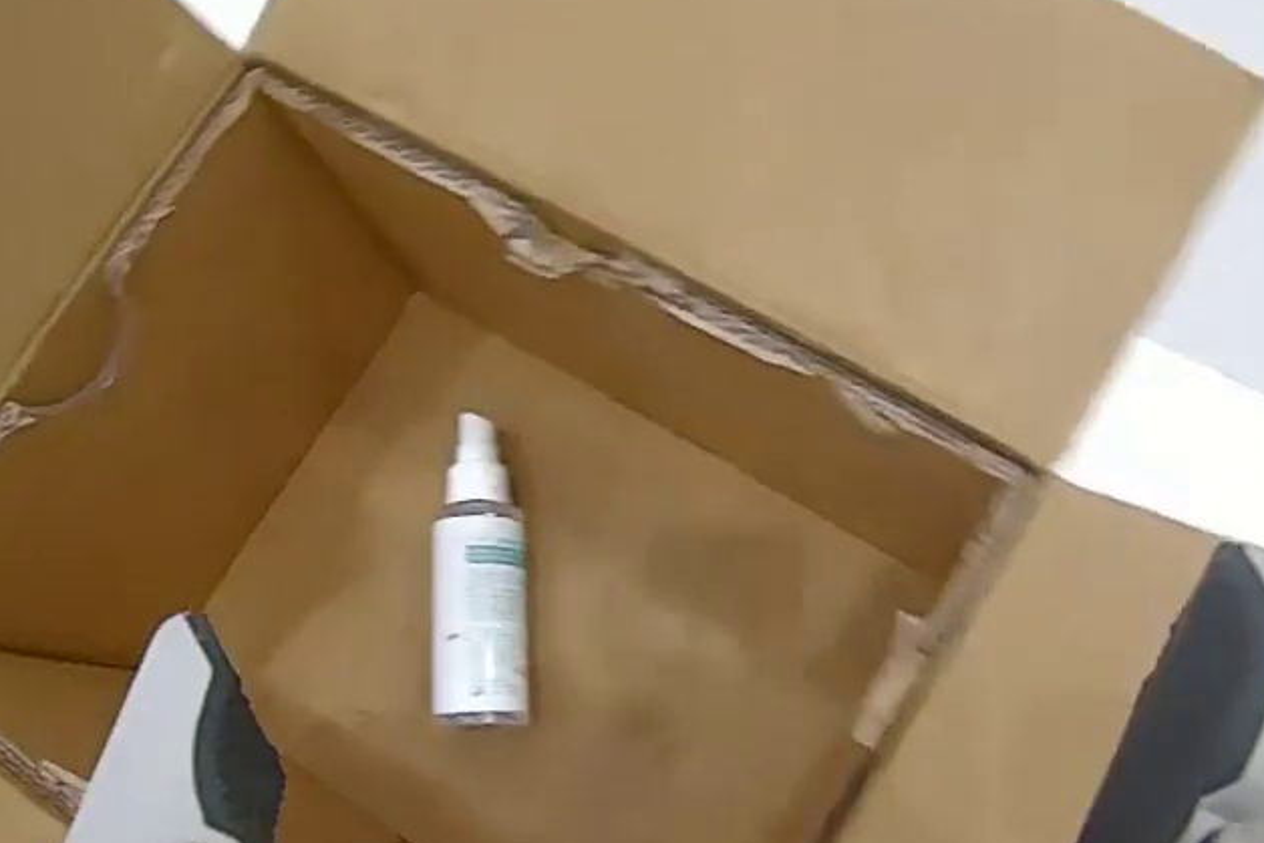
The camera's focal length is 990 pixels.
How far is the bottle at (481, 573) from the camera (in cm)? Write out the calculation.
Physical span ~ 12.8 cm
Opposite edges: (481, 415), (481, 727)
Span in the image = 727 - 415 = 312 px
Depth = focal length * physical span / span in the image = 990 * 12.8 / 312 = 40.6 cm
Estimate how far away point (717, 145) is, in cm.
29.6
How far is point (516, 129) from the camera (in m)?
0.309
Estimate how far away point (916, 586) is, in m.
0.421
